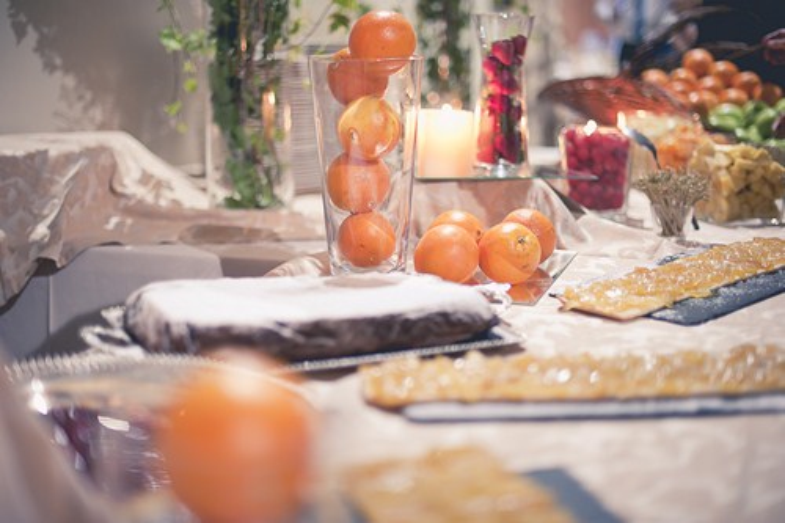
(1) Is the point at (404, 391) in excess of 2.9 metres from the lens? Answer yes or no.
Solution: No.
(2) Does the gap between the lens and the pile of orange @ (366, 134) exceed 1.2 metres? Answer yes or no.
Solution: Yes.
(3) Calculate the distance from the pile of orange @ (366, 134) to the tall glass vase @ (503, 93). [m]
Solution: Approximately 0.49 metres.
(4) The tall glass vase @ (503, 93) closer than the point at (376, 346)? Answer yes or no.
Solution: No.
